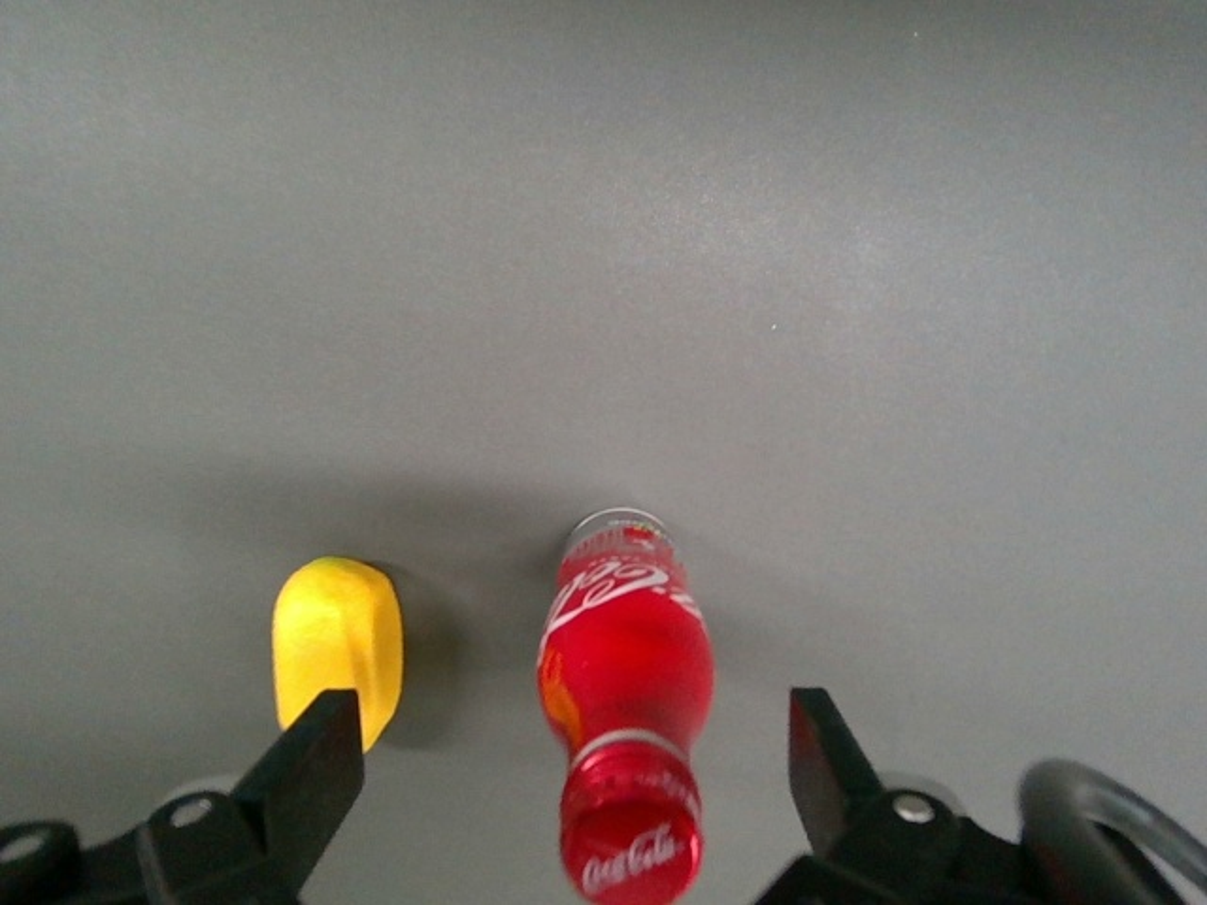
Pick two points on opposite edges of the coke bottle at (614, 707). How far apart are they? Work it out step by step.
True span ≈ 4.2 cm
Endpoints: (542, 707), (710, 707)
Span in pixels = 710 − 542 = 168 px
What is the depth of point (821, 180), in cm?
29.1
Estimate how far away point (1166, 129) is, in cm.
29.0
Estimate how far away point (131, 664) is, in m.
0.31
